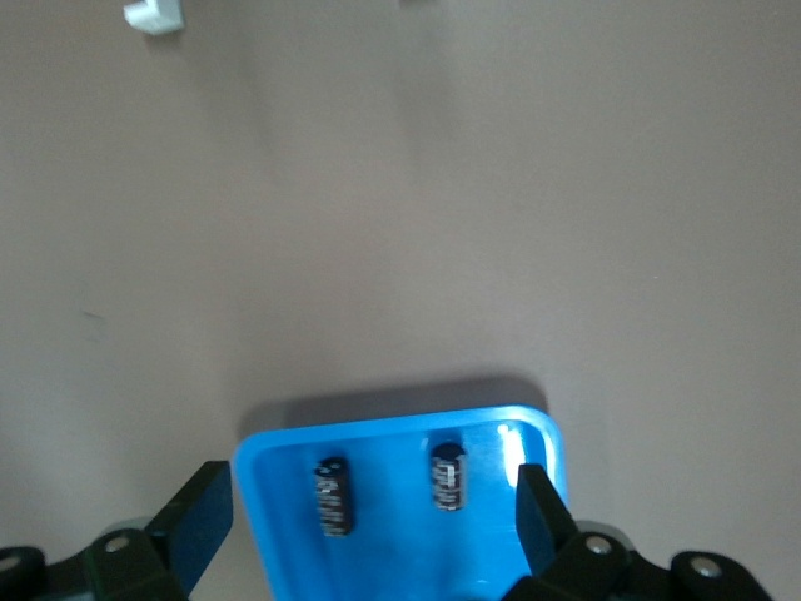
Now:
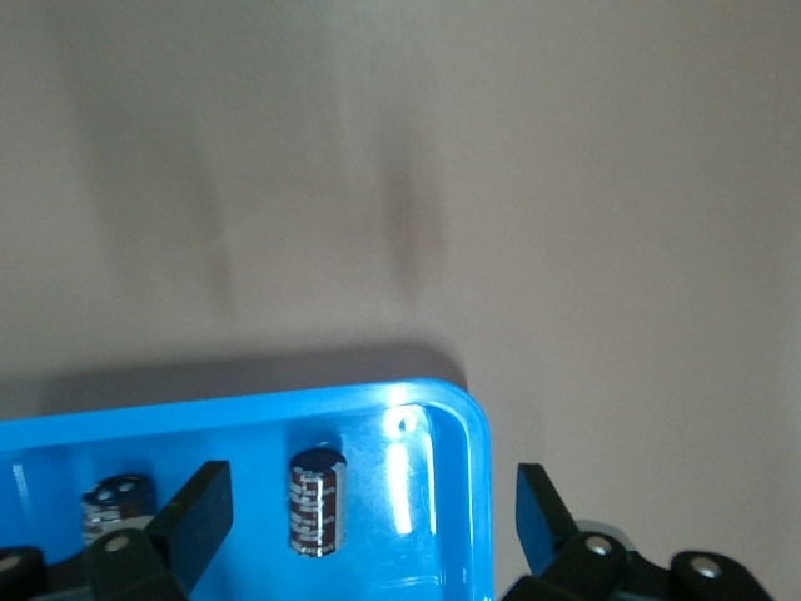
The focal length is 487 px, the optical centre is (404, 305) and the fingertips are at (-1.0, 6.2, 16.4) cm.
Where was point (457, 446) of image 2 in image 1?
[540, 446]
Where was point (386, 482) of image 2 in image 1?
[493, 465]
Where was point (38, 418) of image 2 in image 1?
[283, 430]
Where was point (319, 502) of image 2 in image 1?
[449, 479]
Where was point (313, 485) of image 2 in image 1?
[445, 468]
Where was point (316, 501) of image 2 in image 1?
[447, 478]
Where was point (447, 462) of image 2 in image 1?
[534, 455]
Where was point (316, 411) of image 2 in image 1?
[444, 425]
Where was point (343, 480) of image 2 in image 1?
[465, 464]
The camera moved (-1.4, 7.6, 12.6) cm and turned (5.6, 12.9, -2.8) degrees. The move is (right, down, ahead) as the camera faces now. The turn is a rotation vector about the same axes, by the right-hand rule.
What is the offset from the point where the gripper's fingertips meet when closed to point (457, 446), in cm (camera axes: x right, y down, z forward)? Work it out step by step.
Match in image 1: (540, 446)
Lens distortion: small
With the camera's turn undone = (540, 446) rotated by (-5.6, -12.9, 2.8) degrees = (421, 497)
Parallax in y = 497 - 446 = 51 px
Pixels from centre = 497 - 305 = 192 px
Depth = (focal length * move down - pixels from centre * move ahead) / parallax = (487 * 7.6 - 192 * 12.6) / 51 = (3701.2 - 2419.2) / 51 = 1282 / 51 = 25.1 cm
Right of the camera = (x - centre x) * depth / focal length = (457 - 404) * 25.1 / 487 = 2.7 cm
Down from the camera = (y - centre y) * depth / focal length = (446 - 305) * 25.1 / 487 = 7.3 cm
From the fingertips = (right, down, depth) - fingertips = (2.7, 7.3, 25.1) - (-1.0, 6.2, 16.4) = (3.7, 1.1, 8.7) cm
Is that point where the fingertips would close? no
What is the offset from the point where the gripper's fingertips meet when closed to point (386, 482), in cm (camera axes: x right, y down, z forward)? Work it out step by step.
Match in image 1: (493, 465)
Lens distortion: small
With the camera's turn undone = (493, 465) rotated by (-5.6, -12.9, 2.8) degrees = (374, 519)
Parallax in y = 519 - 482 = 37 px
Pixels from centre = 519 - 305 = 214 px
Depth = (focal length * move down - pixels from centre * move ahead) / parallax = (487 * 7.6 - 214 * 12.6) / 37 = (3701.2 - 2696.4) / 37 = 1004.8 / 37 = 27.2 cm
Right of the camera = (x - centre x) * depth / focal length = (386 - 404) * 27.2 / 487 = -1.0 cm
Down from the camera = (y - centre y) * depth / focal length = (482 - 305) * 27.2 / 487 = 9.9 cm
From the fingertips = (right, down, depth) - fingertips = (-1.0, 9.9, 27.2) - (-1.0, 6.2, 16.4) = (0.0, 3.7, 10.8) cm
Is that point where the fingertips would close? no
